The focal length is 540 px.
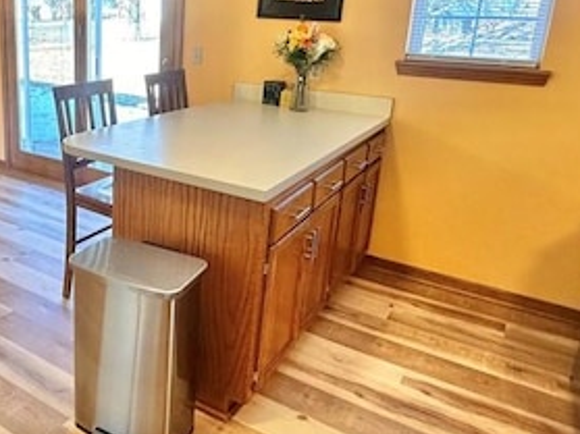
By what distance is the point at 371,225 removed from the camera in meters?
3.17

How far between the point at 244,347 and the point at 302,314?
470 mm

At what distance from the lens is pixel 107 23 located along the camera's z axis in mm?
3561

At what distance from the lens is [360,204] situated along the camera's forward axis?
2.88 m

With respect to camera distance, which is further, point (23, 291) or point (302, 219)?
point (23, 291)

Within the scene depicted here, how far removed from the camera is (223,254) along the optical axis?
1.77 metres

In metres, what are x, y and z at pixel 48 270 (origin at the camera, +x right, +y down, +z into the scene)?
(-1.29, 0.30, 2.68)

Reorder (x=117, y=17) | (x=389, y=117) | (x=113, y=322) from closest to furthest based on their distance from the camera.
(x=113, y=322) < (x=389, y=117) < (x=117, y=17)

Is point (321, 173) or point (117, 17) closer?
point (321, 173)

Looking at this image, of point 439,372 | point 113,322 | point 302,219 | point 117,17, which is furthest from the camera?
point 117,17

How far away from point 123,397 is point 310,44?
76.7 inches

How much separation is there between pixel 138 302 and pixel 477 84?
6.56 ft

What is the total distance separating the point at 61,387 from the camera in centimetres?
193

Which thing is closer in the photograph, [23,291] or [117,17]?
[23,291]

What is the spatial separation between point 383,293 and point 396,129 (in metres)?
0.84

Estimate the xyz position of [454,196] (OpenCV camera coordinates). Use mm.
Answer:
(758, -125, 3001)

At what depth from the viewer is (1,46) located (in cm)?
387

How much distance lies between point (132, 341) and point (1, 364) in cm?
80

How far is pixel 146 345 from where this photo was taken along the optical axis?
1580 mm

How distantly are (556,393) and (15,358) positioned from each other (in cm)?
209

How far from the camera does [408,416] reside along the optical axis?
2.18 meters

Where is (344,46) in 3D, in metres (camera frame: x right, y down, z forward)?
(0.25, -0.91, 2.93)

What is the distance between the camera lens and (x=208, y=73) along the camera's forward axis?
3259mm
